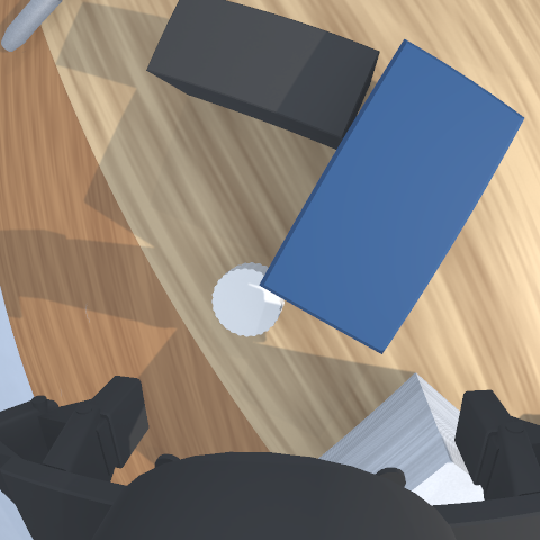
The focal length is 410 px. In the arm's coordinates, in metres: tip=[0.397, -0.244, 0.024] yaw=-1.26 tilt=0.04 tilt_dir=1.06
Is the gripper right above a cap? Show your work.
Cap: at (245, 300)
Spot straight below the gripper: (310, 352)
Offset right in the image ≈ -0.022 m
Offset up in the image ≈ 0.023 m
Image right, in the arm's axes = (cos(yaw), sin(yaw)) = (cos(-1.26), sin(-1.26)) = (0.306, -0.952)
Image up, in the arm's axes = (-sin(yaw), cos(yaw)) = (0.952, 0.306)
Move = offset right · image right + offset up · image up = -0.022 · (0.306, -0.952) + 0.023 · (0.952, 0.306) = (0.015, 0.028) m
Target = tip + move = (0.397, -0.244) + (0.015, 0.028) = (0.412, -0.216) m
Distance to move = √(0.015² + 0.028²) = 0.032 m
Lined up (within 0.02 m)? 0.032 ≥ 0.02, so no
